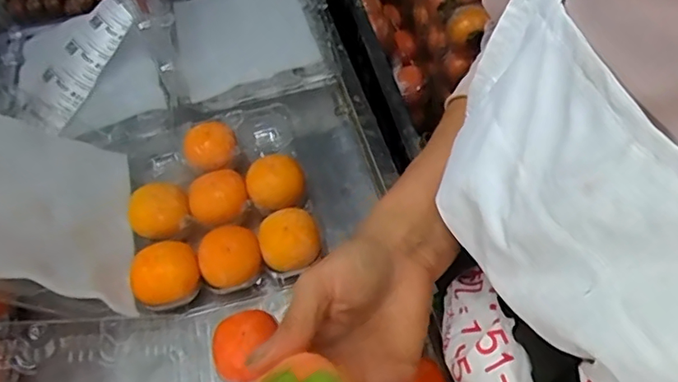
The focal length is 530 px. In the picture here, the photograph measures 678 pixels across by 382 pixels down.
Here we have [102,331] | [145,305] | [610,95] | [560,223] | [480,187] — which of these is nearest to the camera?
[610,95]

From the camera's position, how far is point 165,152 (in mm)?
574

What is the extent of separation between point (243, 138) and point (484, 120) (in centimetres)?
36.4

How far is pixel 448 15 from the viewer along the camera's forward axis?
63.7 centimetres

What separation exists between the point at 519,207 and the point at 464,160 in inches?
1.77

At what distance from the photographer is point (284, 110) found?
585mm

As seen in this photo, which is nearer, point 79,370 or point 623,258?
point 623,258

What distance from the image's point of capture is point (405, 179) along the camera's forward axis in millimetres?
345

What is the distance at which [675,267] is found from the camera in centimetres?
16.5

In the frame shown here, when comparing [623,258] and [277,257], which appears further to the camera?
[277,257]

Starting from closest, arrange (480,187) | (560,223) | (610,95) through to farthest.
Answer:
(610,95) → (560,223) → (480,187)

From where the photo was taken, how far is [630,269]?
7.06 inches

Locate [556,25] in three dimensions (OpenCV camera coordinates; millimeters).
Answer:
(85, -65, 209)

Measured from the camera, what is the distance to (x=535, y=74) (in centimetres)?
22.2

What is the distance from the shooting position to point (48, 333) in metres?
0.385

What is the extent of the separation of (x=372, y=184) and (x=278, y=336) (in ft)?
0.976

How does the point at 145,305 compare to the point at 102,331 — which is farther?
the point at 145,305

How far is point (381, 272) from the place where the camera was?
0.296 metres

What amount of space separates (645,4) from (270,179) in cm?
36.0

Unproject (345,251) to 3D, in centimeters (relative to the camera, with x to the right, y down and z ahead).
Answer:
(0.4, 3.4, 29.7)

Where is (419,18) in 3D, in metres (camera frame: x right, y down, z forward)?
(0.106, -0.228, 0.706)

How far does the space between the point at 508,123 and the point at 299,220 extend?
25.5cm
